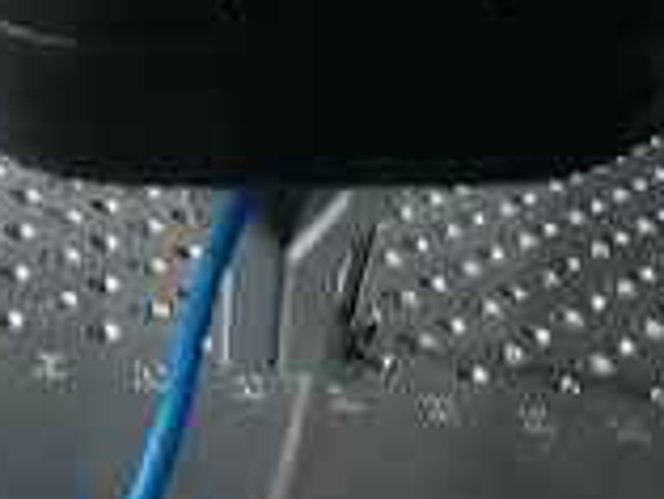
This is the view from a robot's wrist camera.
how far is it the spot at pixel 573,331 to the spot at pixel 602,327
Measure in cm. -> Around 0.9 cm, point to point.
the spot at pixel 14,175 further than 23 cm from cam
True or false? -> True.
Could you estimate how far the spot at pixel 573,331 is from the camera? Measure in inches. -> Maybe 12.1 in.
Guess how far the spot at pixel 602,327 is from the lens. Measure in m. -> Somewhere near 0.313 m.
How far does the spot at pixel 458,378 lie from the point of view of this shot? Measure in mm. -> I'd estimate 278 mm.
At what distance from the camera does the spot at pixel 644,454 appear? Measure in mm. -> Estimated at 267 mm.
